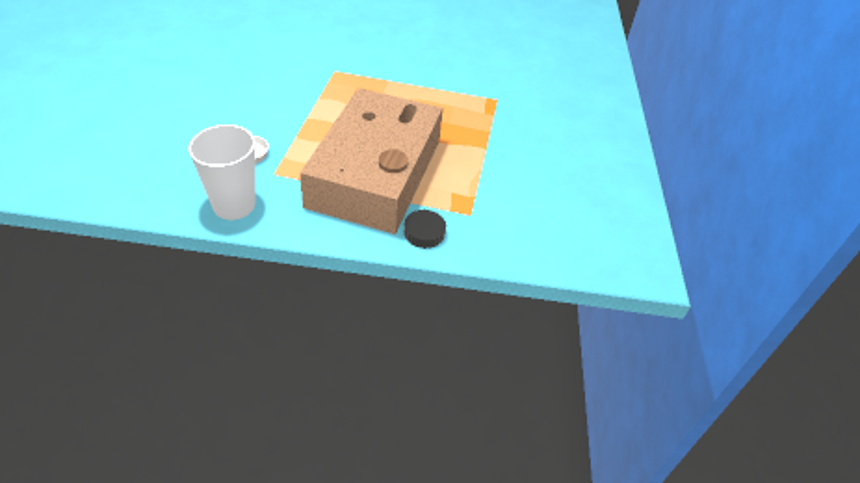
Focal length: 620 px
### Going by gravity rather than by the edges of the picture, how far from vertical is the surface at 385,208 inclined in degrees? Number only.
0

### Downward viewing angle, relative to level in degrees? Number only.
49

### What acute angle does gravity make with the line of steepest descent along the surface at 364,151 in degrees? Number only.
90

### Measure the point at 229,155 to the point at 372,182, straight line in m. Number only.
0.198

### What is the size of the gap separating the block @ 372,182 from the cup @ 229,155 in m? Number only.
0.058

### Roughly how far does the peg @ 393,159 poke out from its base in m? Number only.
0.007

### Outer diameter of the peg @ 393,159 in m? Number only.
0.039

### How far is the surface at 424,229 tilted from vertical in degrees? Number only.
88

